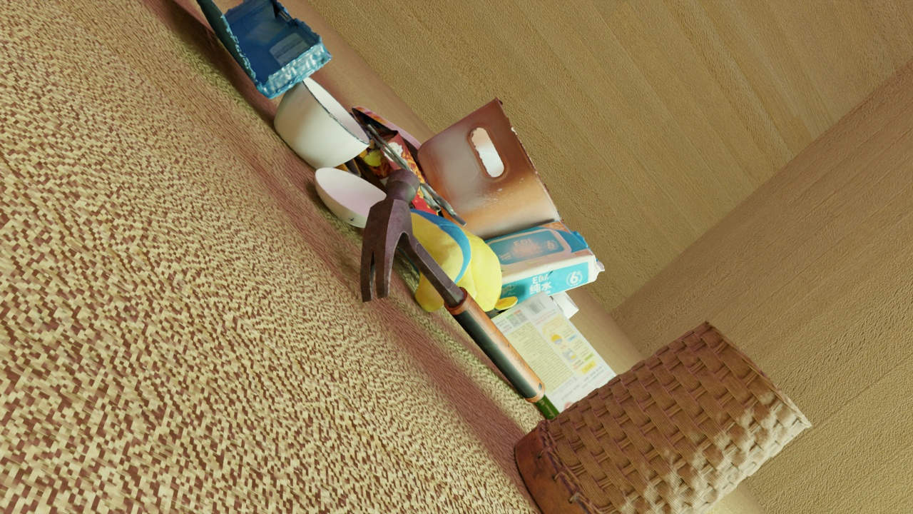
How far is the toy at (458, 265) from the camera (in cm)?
80.5
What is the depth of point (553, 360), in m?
0.829
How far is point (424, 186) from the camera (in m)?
0.772
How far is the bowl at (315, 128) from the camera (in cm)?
78.2
